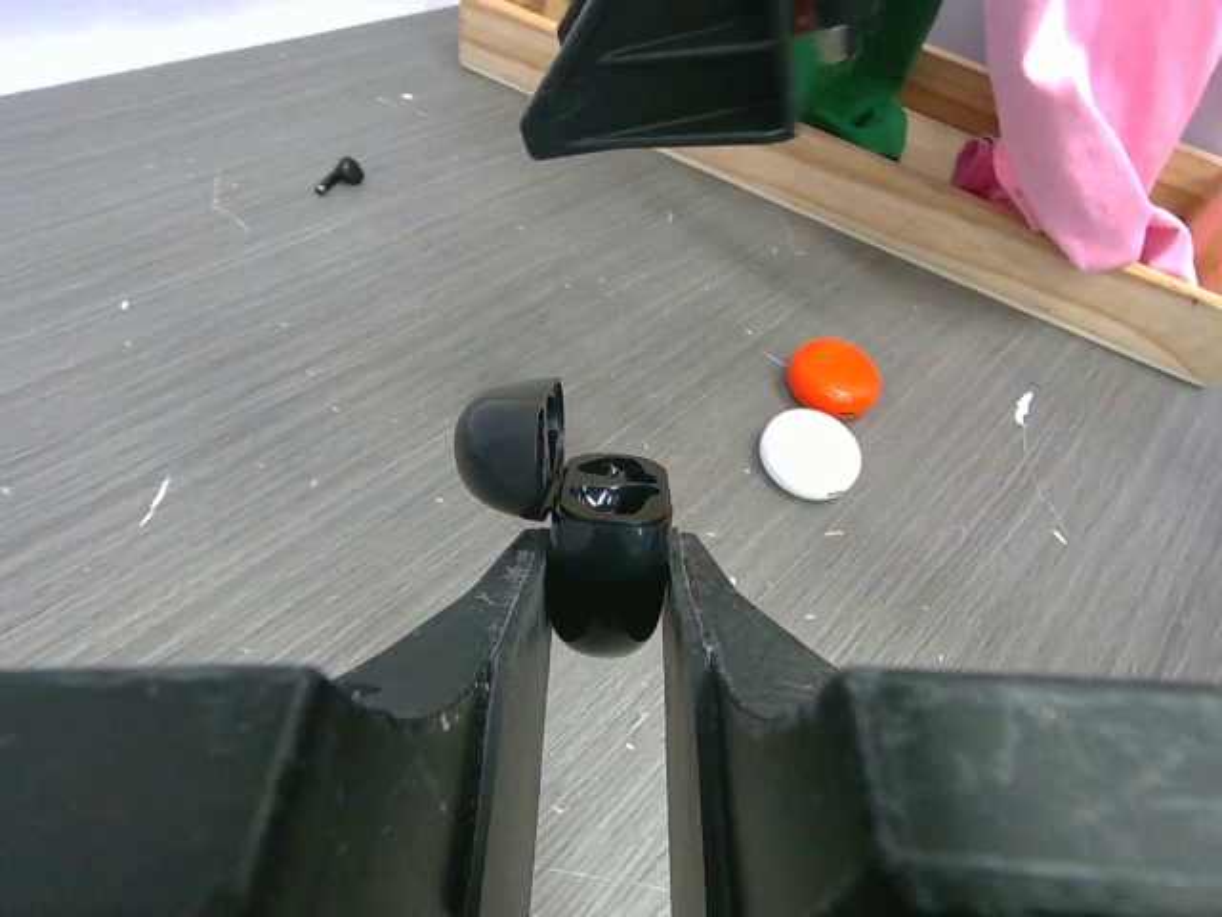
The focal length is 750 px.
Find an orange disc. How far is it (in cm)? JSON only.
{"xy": [833, 377], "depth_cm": 39.0}
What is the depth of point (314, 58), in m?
0.540
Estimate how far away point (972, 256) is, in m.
0.484
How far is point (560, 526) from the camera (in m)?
0.120
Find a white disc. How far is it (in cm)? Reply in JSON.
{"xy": [808, 449], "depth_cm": 35.9}
